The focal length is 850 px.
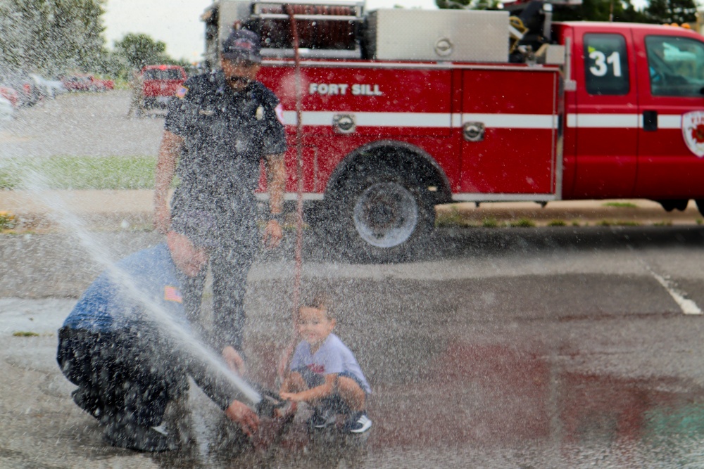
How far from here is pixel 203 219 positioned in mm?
4020

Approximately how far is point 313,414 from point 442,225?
6121 mm

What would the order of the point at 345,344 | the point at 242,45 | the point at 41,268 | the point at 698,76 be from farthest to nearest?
1. the point at 698,76
2. the point at 41,268
3. the point at 345,344
4. the point at 242,45

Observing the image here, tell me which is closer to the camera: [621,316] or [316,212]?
[621,316]

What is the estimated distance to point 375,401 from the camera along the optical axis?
14.3 feet

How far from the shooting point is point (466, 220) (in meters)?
10.2

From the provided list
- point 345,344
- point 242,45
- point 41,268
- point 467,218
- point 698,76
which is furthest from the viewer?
point 467,218

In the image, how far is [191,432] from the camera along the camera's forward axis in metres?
3.87

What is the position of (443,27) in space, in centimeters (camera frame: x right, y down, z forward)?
(85, -193, 790)

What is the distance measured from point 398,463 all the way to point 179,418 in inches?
42.6

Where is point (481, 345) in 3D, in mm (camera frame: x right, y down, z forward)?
(819, 705, 5391)

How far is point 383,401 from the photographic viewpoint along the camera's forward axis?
435 centimetres

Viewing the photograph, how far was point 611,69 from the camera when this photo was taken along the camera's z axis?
8.37 m

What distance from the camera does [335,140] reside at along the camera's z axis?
25.4 ft

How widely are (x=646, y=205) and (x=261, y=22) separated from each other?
6.31 m

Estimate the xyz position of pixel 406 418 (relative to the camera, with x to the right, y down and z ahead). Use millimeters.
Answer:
(265, 897, 4137)

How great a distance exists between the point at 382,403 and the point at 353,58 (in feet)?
14.1

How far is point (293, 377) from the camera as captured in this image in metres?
3.92

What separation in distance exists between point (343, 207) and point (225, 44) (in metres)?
3.73

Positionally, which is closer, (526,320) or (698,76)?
(526,320)

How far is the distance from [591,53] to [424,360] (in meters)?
4.58

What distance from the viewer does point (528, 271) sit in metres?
7.66
